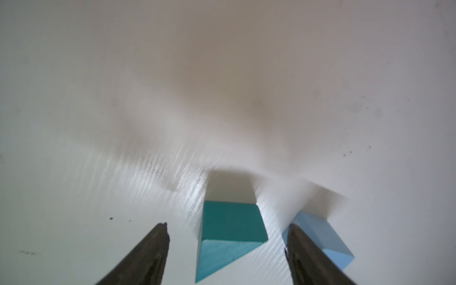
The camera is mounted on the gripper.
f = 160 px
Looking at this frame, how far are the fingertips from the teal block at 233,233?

Around 0.005 m, I'd say.

